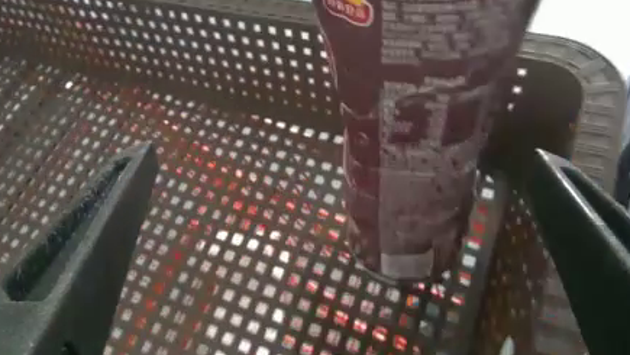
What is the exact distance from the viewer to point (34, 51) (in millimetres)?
355

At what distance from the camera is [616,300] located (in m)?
0.088

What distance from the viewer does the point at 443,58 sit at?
112 mm

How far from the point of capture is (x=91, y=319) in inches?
3.43

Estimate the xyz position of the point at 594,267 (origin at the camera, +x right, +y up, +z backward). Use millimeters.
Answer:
(56, -18, -96)

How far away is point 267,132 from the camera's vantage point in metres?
0.316

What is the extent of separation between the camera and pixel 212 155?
1.032 feet

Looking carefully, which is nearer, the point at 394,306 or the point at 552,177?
the point at 552,177

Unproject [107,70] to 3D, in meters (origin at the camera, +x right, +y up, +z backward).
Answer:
(-0.151, 0.078, -0.343)

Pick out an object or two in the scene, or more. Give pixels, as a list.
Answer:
- chip can [433, 112]

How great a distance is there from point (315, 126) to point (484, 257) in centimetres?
13.1

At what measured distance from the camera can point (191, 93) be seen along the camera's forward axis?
0.329 m

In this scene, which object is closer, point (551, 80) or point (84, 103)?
point (551, 80)

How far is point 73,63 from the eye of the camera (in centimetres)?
35.0

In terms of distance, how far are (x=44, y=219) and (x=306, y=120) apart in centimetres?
18.4

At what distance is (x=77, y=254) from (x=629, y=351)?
10.2 centimetres

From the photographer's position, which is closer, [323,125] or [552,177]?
[552,177]
